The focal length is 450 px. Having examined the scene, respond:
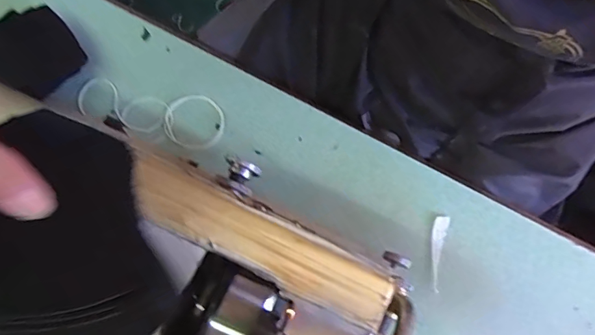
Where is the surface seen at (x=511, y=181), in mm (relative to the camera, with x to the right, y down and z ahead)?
(223, 15, 469)

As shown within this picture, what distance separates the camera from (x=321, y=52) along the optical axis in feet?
1.570

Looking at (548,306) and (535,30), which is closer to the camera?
(535,30)

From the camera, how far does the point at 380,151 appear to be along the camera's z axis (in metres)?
0.459

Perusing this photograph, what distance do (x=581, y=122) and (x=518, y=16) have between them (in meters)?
0.197

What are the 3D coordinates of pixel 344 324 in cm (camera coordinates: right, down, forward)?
(3.0, 10.0, 28.6)

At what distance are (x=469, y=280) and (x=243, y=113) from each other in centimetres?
27.7

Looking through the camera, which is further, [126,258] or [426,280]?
[426,280]

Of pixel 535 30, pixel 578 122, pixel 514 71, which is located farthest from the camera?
pixel 578 122

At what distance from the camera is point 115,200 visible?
294 mm

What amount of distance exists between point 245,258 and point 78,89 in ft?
0.958

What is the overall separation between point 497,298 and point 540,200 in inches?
5.24

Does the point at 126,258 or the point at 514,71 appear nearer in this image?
the point at 126,258

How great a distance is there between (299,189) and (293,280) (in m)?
0.162

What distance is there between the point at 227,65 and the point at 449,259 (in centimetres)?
30.0

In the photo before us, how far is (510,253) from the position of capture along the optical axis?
438 millimetres

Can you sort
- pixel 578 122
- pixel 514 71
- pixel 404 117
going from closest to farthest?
pixel 514 71 → pixel 578 122 → pixel 404 117

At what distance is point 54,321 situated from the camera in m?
0.270

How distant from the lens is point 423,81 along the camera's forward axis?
0.440 m

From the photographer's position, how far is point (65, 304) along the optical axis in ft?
0.905

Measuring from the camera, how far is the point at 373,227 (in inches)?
17.15

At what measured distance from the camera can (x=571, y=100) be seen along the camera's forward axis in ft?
1.304

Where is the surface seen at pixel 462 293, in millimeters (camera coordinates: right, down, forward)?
(157, 120, 428)
